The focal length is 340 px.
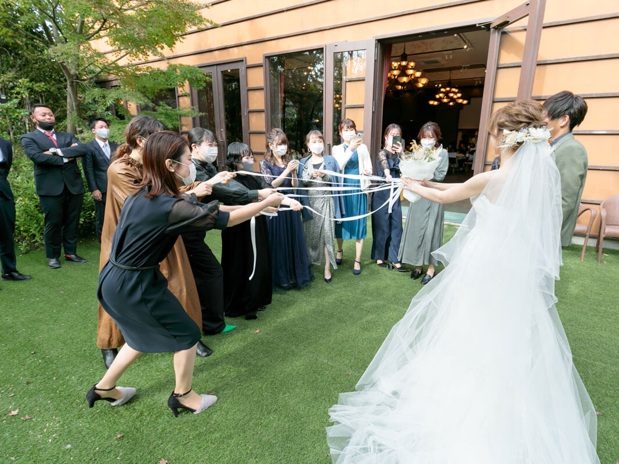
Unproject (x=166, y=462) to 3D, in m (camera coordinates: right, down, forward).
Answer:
(-0.77, 1.25, 1.81)

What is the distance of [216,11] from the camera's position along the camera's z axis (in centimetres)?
788

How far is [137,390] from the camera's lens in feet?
7.72

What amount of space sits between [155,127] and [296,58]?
5.59m

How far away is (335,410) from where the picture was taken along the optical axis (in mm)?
2109

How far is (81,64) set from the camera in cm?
610

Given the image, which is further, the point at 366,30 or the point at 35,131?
the point at 366,30

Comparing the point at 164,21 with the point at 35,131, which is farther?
the point at 164,21

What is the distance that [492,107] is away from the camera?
5.42m

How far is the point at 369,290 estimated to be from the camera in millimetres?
3900

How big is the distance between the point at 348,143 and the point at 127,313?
3.20 meters

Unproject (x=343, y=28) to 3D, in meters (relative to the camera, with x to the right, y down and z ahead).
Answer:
(0.64, -3.86, 6.38)

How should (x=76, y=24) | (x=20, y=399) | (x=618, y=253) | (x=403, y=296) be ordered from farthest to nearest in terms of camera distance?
1. (x=76, y=24)
2. (x=618, y=253)
3. (x=403, y=296)
4. (x=20, y=399)

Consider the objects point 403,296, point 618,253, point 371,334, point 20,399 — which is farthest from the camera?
point 618,253

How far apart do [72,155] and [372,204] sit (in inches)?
160

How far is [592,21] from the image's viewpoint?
4.63m

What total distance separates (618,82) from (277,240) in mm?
5149

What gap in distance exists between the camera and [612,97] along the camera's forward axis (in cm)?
471

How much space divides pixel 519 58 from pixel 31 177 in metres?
7.92

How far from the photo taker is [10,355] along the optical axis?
2683 mm

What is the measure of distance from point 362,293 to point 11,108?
7358 mm

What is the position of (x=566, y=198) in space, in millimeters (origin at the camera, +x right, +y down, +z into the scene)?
(2339, -308, 3072)

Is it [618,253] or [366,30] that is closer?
[618,253]
